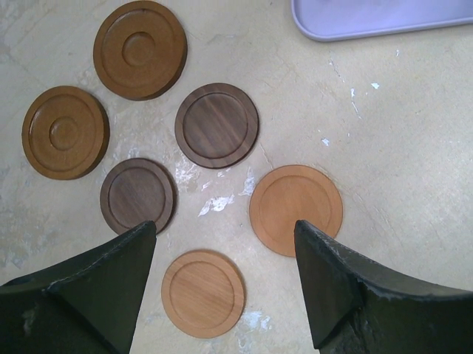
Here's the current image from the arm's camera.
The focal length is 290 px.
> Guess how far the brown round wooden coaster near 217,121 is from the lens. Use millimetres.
298 mm
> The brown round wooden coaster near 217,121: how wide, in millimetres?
88 mm
